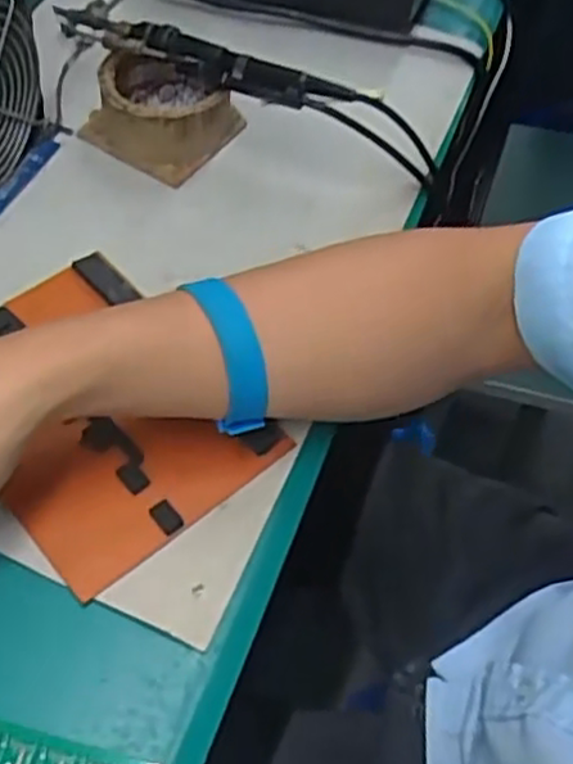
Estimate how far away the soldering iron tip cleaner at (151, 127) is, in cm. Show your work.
Opposite edges: (100, 64), (242, 133)
True size ≈ 10.3 cm
Size in pixels = √((242 - 100)² + (133 - 64)²) = 158 px
Focal length ≈ 830 px
Distance = focal length × true size / size in pixels = 830 × 10.3 / 158 = 54.1 cm
